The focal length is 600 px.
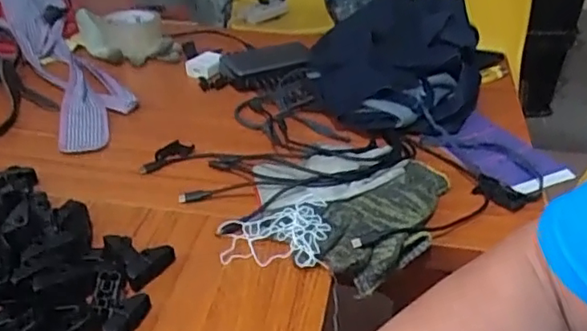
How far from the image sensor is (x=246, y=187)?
0.606 meters

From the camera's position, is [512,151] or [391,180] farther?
[512,151]

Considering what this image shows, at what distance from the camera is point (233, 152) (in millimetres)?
661

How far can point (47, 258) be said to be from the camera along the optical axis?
466 mm

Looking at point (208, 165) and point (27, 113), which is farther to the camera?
point (27, 113)

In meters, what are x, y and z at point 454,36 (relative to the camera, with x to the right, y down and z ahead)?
(0.238, -0.191, 0.885)

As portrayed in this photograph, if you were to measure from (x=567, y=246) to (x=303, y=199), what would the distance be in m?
0.281

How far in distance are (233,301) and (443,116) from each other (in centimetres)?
37.3

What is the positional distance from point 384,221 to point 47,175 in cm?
34.8

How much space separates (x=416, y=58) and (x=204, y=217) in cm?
44.0

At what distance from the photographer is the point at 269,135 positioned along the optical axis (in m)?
0.718

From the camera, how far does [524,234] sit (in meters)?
0.380

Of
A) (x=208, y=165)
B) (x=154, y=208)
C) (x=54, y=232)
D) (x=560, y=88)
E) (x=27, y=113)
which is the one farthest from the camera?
(x=560, y=88)

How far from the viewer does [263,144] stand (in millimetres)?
698

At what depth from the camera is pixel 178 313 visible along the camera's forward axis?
473 mm

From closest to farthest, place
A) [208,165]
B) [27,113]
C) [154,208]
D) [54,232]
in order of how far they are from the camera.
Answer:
[54,232] → [154,208] → [208,165] → [27,113]

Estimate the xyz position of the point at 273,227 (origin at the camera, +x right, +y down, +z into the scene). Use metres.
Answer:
(-0.018, 0.057, 0.543)

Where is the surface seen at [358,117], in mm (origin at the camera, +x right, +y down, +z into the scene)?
(79, -58, 728)

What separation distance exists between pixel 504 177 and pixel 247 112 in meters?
0.315

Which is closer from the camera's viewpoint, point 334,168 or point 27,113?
point 334,168

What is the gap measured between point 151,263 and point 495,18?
157.7 cm

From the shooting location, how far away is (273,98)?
772mm

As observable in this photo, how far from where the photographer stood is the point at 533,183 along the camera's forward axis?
2.087 ft
